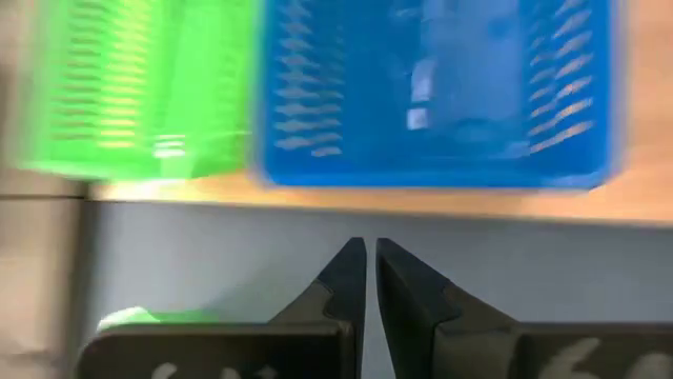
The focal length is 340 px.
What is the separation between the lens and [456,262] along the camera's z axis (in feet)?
0.558

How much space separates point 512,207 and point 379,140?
72 millimetres

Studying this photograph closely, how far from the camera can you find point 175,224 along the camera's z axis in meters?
0.284

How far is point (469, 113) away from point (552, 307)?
0.099 metres

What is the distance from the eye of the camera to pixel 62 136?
0.187 metres

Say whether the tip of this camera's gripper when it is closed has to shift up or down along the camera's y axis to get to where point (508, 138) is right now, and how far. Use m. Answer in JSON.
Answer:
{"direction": "up", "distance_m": 0.044}

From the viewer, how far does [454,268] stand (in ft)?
0.560

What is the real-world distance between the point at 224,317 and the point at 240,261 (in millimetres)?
45

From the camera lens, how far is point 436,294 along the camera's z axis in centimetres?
6.7

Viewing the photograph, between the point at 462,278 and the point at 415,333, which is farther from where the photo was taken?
the point at 462,278

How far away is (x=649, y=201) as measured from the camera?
13.9 centimetres

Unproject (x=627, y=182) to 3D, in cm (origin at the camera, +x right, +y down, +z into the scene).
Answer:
(12.2, -0.4, 14.2)

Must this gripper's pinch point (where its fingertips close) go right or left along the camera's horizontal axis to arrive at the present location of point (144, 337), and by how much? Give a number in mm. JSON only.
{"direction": "left", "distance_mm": 30}

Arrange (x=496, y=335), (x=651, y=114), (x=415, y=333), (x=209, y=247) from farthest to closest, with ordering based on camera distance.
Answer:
(x=209, y=247)
(x=651, y=114)
(x=415, y=333)
(x=496, y=335)

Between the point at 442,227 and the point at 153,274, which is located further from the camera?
the point at 153,274

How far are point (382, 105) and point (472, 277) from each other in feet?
0.323

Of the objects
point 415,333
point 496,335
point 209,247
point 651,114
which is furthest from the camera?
point 209,247

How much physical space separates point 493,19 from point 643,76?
6.7 centimetres

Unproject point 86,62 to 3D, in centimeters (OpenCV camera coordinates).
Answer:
(-14.6, -7.5, 19.5)

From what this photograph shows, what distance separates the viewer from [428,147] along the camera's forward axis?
17.1 centimetres

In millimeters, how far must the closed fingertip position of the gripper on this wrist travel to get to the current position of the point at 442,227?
75

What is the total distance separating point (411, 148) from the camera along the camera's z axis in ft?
0.570

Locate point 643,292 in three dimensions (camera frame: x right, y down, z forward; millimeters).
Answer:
(129, 42, 143)

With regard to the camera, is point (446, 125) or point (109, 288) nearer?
point (446, 125)

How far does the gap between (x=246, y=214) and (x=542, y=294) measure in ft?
0.623

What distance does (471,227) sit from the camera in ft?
0.544

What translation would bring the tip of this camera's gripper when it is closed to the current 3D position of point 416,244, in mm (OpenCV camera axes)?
(30, 8, 68)
